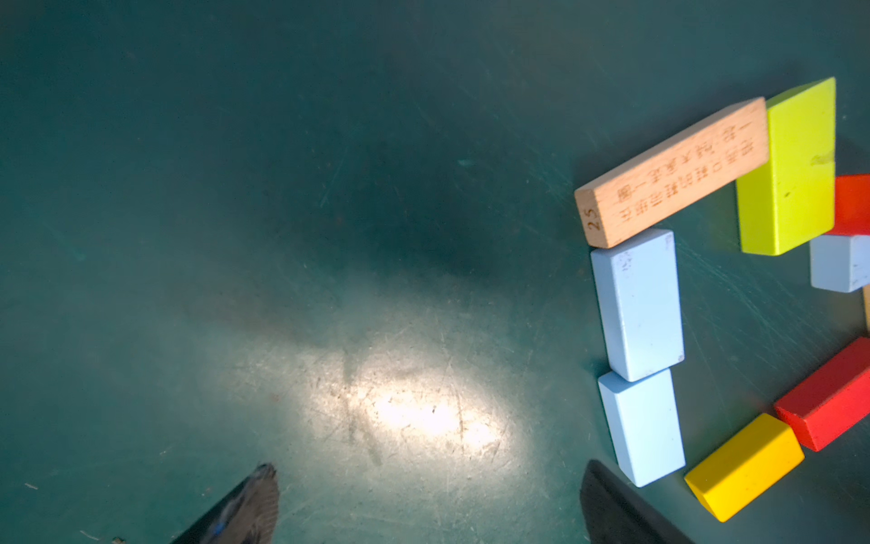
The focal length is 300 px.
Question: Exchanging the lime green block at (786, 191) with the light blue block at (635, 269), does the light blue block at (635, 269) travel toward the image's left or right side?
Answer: Right

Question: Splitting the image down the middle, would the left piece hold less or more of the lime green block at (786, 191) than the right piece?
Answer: Less

